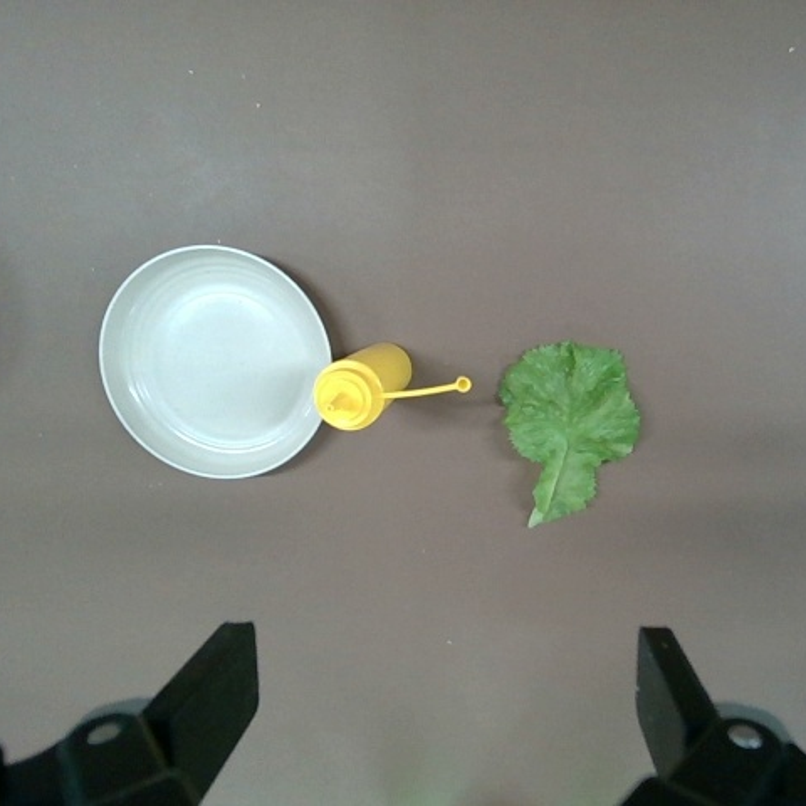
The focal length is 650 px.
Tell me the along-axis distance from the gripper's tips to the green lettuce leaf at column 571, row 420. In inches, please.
15.7 inches
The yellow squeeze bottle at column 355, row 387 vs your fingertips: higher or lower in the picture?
Higher
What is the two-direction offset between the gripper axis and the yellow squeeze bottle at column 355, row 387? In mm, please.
Left by 77 millimetres; up by 42 millimetres
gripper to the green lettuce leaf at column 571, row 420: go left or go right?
Right
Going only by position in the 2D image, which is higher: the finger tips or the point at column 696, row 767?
The finger tips
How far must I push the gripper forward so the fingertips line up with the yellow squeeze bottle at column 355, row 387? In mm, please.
261 millimetres
